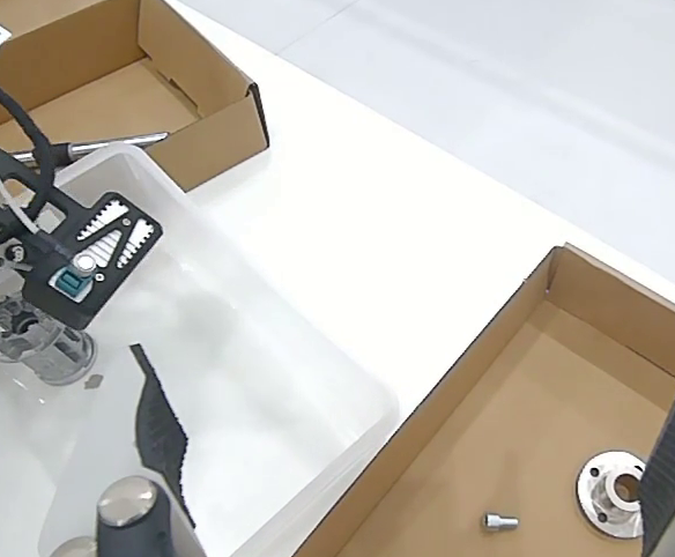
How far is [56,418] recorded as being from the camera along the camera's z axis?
428 millimetres

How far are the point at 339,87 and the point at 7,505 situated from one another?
1034mm

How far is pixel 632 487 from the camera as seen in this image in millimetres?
318

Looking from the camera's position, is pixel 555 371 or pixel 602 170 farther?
pixel 602 170

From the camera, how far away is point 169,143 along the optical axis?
48.5 centimetres

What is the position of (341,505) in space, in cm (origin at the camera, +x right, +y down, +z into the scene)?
(0.3, 12.6, 31.1)

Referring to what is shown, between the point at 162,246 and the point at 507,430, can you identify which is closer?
the point at 507,430

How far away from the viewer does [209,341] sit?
439 mm

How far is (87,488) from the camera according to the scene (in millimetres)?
93

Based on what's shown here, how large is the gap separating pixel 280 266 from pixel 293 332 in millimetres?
70

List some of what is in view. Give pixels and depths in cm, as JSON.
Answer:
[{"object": "round flange disc", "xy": [608, 489], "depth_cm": 31.8}]

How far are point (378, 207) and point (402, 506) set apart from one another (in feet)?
0.80

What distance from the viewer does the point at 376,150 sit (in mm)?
514

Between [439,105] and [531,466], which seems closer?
[531,466]

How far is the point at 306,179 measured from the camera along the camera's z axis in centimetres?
51.0

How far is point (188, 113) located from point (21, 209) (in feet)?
1.01

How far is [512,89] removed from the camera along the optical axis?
46.05 inches

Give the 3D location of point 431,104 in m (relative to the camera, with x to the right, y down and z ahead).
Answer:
(0.202, -0.372, 1.185)
